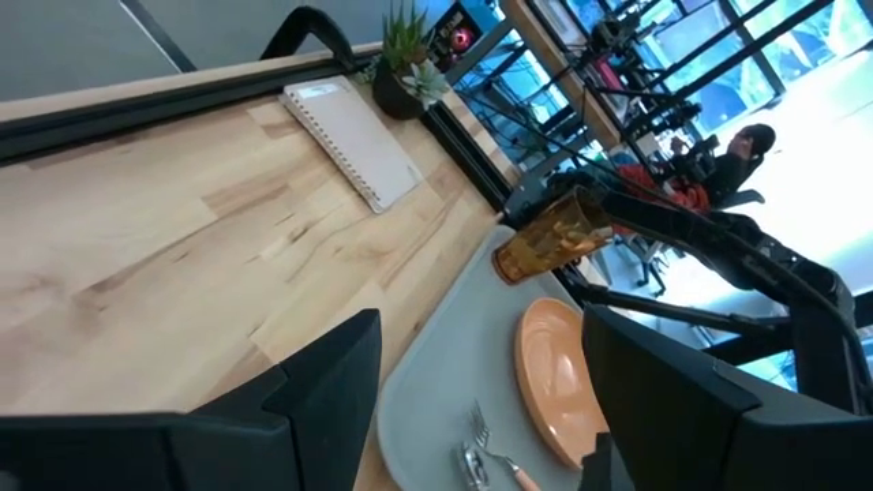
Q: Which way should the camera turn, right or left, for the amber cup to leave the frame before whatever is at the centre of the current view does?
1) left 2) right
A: 1
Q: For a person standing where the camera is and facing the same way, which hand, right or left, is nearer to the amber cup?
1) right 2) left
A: 1
